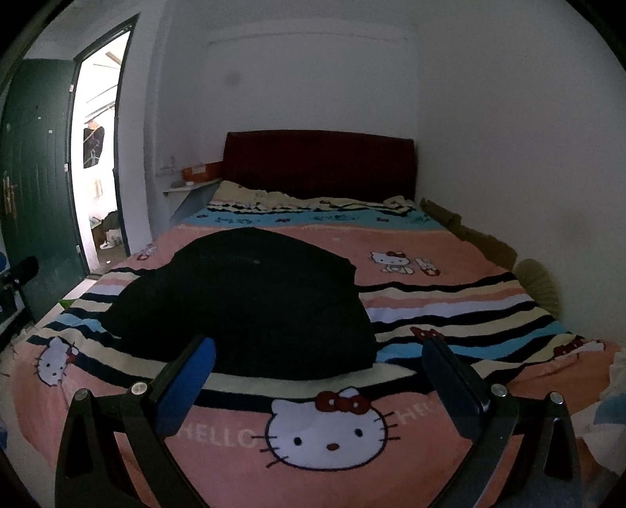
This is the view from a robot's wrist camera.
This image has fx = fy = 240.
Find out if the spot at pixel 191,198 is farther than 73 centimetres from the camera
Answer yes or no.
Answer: Yes.
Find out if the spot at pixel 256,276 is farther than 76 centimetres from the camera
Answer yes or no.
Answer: No.
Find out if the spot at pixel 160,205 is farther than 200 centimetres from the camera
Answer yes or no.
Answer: No.
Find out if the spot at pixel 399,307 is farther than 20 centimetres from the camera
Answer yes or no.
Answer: Yes.
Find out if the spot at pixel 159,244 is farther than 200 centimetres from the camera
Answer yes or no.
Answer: No.
